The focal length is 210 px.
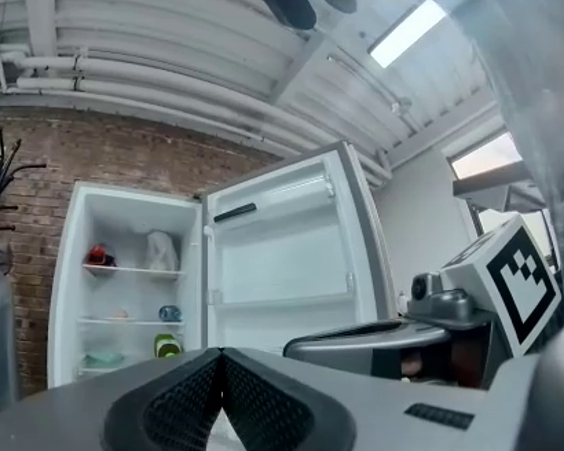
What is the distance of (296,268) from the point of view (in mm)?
496

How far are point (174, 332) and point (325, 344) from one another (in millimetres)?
929

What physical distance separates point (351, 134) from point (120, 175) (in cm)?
259.9

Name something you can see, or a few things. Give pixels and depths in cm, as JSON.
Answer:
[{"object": "white fridge", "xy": [123, 293], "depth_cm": 76.2}, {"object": "brick wall", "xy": [40, 211], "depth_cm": 68.6}]

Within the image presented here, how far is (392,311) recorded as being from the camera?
1.348ft

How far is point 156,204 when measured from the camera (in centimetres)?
65.2

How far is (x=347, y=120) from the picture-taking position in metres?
2.400

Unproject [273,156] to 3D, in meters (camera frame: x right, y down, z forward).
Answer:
(-0.075, -0.725, 2.149)

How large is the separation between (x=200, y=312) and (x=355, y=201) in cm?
52.0

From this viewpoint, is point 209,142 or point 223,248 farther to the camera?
point 209,142

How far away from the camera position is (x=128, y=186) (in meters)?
1.102

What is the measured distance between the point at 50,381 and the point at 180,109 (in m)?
1.779

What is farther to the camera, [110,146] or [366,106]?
[366,106]

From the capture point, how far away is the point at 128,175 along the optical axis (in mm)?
1126

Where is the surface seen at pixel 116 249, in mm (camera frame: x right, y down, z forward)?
(-809, 110, 802)

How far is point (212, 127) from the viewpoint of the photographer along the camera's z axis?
1.675 meters

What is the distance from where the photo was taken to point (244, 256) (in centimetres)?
55.8
